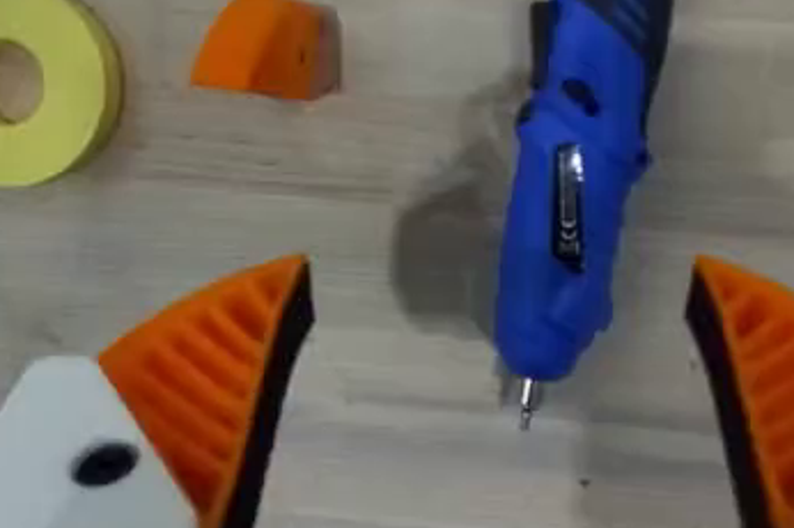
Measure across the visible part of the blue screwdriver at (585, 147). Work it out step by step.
Physical size ≈ 5.1 cm
Edges: (519, 139), (647, 155)
Size in the image = √((647 - 519)² + (155 - 139)²) = 129 px
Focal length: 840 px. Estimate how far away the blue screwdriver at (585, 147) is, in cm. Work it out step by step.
Depth = focal length × physical size / size in the image = 840 × 5.1 / 129 = 33.2 cm
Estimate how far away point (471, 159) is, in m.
0.37
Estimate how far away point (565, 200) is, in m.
0.32
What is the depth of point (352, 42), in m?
0.36
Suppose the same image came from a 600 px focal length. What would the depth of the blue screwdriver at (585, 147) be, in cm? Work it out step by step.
Depth = focal length × physical size / size in the image = 600 × 5.1 / 129 = 23.7 cm
